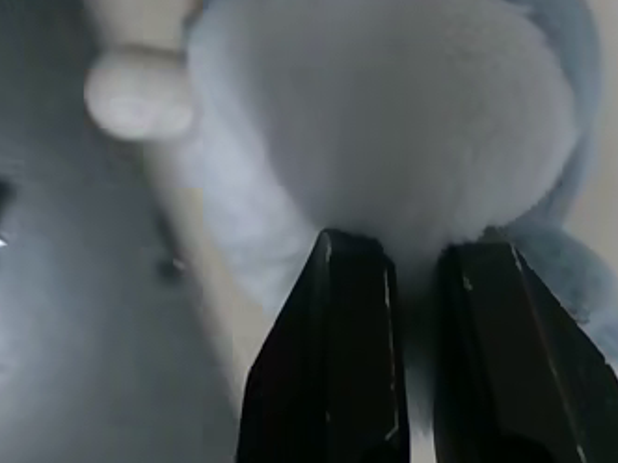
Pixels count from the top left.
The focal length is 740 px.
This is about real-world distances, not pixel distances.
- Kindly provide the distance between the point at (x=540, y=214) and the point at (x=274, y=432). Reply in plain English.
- Around 4.7 cm.
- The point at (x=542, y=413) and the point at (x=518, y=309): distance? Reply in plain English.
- The distance is about 1.2 cm.
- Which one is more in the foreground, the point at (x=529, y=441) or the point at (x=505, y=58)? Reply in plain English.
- Should be the point at (x=529, y=441).
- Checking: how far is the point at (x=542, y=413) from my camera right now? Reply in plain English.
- Approximately 6.5 cm.
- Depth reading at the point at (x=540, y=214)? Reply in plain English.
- The camera is 9.4 cm from the point at (x=540, y=214).
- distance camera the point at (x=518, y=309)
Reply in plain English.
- Roughly 7.5 cm.
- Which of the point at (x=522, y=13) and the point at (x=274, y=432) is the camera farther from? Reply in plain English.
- The point at (x=522, y=13) is further away.
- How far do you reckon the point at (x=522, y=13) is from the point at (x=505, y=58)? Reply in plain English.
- My estimate is 0.7 cm.
